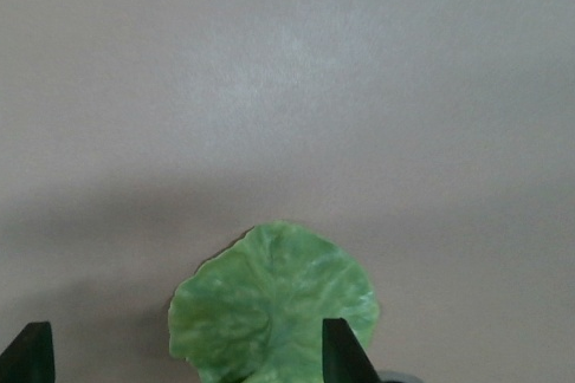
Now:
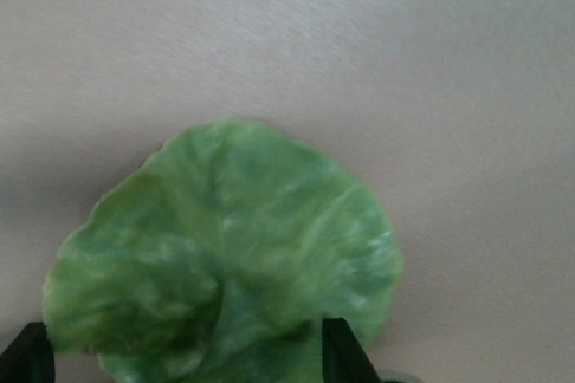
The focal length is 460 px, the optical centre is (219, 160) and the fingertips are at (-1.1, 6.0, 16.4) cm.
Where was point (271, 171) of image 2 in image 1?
[304, 253]
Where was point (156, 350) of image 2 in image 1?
[228, 357]
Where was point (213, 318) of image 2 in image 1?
[265, 338]
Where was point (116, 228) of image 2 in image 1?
[211, 280]
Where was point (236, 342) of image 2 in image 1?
[278, 353]
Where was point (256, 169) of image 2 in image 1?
[296, 252]
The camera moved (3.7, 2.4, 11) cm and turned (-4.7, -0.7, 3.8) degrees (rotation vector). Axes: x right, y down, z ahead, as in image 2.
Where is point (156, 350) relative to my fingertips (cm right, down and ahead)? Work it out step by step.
Match in image 1: (228, 357)
Lens distortion: small
With the camera's turn undone = (228, 357) rotated by (4.7, 0.7, -3.8) degrees = (245, 313)
Parallax in x = 245 - 156 = 89 px
Pixels from centre = 245 - 219 = 26 px
Depth = (focal length × move right - pixels from centre × move ahead) / parallax = (460 × 3.7 - 26 × 11) / 89 = (1702 - 286) / 89 = 1416 / 89 = 15.9 cm
Right of the camera = (x - centre x) × depth / focal length = (156 - 219) × 15.9 / 460 = -2.2 cm
Down from the camera = (y - centre y) × depth / focal length = (350 - 160) × 15.9 / 460 = 6.6 cm
From the fingertips = (right, down, depth) - fingertips = (-2.2, 6.6, 15.9) - (-1.1, 6.0, 16.4) = (-1.1, 0.6, -0.5) cm
Between the fingers? yes
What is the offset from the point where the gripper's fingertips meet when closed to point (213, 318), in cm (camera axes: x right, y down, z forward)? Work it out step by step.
Match in image 1: (265, 338)
Lens distortion: small
With the camera's turn undone = (265, 338) rotated by (4.7, 0.7, -3.8) degrees = (280, 293)
Parallax in x = 280 - 213 = 67 px
Pixels from centre = 280 - 219 = 61 px
Depth = (focal length × move right - pixels from centre × move ahead) / parallax = (460 × 3.7 - 61 × 11) / 67 = (1702 - 671) / 67 = 1031 / 67 = 15.4 cm
Right of the camera = (x - centre x) × depth / focal length = (213 - 219) × 15.4 / 460 = -0.2 cm
Down from the camera = (y - centre y) × depth / focal length = (318 - 160) × 15.4 / 460 = 5.3 cm
From the fingertips = (right, down, depth) - fingertips = (-0.2, 5.3, 15.4) - (-1.1, 6.0, 16.4) = (0.9, -0.7, -1.0) cm
Between the fingers? yes
